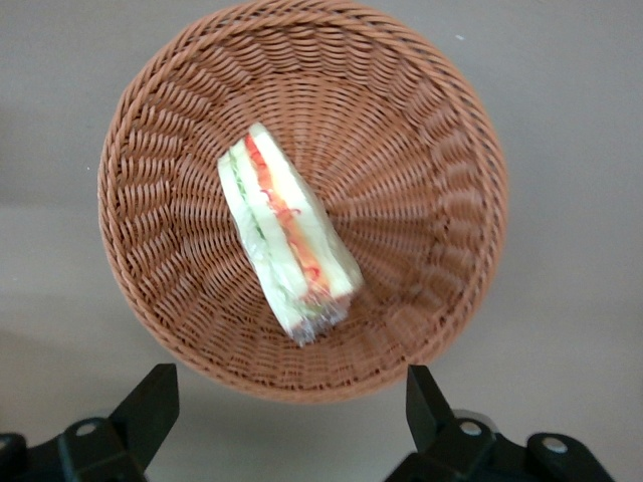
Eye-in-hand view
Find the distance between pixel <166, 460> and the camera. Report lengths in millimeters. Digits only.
393
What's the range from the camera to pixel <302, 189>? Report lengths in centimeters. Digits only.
25.0
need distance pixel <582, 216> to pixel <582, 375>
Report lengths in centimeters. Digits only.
15.1
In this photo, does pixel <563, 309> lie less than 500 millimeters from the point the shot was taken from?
yes
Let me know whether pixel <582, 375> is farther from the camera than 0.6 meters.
no
